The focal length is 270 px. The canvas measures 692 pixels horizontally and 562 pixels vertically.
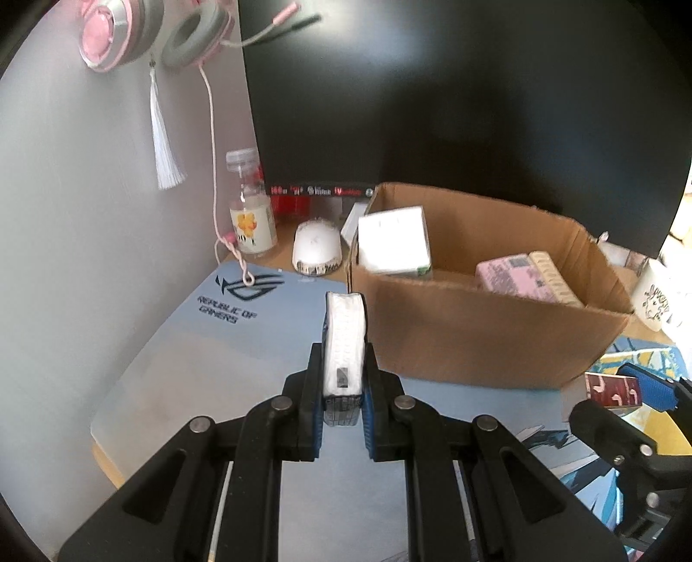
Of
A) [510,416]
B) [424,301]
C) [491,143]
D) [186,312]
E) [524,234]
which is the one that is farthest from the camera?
[186,312]

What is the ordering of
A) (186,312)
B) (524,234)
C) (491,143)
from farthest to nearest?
(186,312) > (524,234) > (491,143)

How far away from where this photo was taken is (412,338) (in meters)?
0.17

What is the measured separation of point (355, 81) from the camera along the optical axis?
19.3cm

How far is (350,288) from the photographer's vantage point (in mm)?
165

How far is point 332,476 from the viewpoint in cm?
14.7

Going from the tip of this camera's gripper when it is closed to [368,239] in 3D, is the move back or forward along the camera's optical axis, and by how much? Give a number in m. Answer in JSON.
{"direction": "forward", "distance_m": 0.043}

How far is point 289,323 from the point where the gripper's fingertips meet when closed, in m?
0.14

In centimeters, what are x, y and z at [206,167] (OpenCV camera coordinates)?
(-17.7, -15.2, 29.3)

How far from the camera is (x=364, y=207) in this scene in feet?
1.04

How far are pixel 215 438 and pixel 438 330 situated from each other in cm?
13.7

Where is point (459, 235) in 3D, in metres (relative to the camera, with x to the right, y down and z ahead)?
(0.128, -0.052, 0.269)

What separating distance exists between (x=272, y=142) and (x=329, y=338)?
0.784 feet

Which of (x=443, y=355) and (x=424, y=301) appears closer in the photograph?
(x=424, y=301)

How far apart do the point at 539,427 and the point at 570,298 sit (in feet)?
0.42

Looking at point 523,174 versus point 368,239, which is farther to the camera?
point 523,174

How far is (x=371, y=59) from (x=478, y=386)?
0.30 meters

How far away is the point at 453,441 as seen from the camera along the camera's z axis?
6.4cm

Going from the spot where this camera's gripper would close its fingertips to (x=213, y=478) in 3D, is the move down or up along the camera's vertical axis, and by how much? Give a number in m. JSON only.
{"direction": "down", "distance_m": 0.021}

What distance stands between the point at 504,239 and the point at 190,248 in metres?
0.39

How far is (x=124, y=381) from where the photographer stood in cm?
19.6

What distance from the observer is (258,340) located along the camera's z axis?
9.58 inches

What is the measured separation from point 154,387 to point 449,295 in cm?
26.2

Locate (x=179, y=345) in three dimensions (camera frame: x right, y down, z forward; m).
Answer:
(-0.170, 0.064, 0.236)

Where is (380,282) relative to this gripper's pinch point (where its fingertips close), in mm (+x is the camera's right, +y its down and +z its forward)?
(21, -35, 17)

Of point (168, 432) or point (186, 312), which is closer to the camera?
point (168, 432)

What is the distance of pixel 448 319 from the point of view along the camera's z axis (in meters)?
0.15
